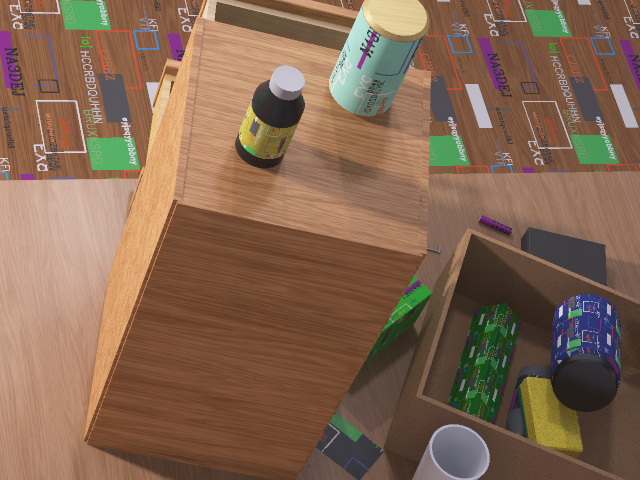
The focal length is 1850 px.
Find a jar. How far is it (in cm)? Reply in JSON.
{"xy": [586, 353], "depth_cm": 212.1}
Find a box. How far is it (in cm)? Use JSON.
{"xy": [485, 362], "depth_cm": 220.0}
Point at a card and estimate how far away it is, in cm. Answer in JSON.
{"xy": [348, 447], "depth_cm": 214.5}
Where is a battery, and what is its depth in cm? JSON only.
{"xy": [495, 225], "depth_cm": 239.2}
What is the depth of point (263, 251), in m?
1.744
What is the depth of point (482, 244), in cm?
223.5
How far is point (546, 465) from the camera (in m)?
2.094
